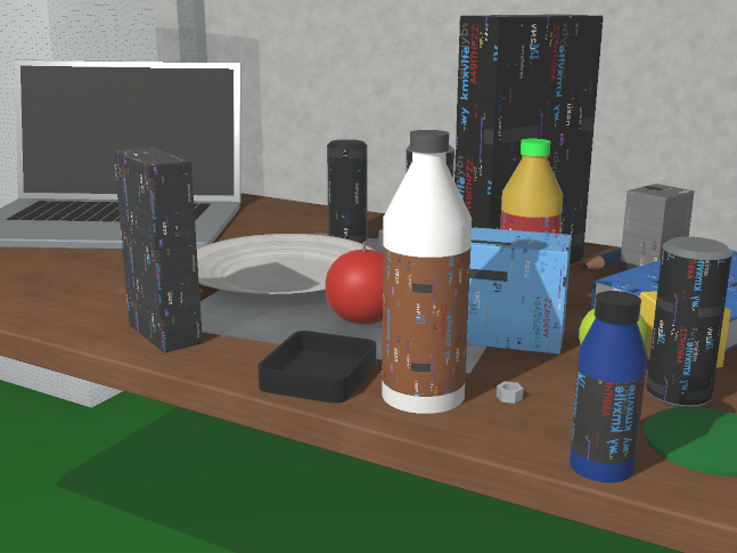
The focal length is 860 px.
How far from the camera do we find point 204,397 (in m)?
0.744

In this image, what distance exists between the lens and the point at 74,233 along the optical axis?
3.789 ft

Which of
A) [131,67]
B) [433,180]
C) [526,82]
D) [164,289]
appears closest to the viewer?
[433,180]

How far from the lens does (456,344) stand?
26.81 inches

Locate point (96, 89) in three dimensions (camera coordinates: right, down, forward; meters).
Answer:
(-0.415, -0.285, 1.323)

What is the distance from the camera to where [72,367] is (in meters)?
0.821

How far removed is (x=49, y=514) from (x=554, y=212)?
1.474 m

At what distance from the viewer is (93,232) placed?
1.161 m

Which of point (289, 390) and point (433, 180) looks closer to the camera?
point (433, 180)

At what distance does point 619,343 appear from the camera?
1.851ft

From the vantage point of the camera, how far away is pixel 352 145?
3.618ft

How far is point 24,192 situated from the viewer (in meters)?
1.343

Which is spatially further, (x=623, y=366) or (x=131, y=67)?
(x=131, y=67)

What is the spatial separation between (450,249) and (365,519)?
133.7 cm

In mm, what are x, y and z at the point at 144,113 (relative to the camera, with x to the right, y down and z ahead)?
(-343, -249, 1323)

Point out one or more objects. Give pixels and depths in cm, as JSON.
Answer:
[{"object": "laptop", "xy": [99, 122], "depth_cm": 132.7}, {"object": "box", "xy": [526, 100], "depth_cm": 93.7}, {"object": "marker", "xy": [604, 260], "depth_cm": 104.2}, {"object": "bottle", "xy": [609, 390], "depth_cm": 57.0}]

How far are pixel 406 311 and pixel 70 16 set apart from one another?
174.1 centimetres

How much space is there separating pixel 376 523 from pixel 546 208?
117.1cm
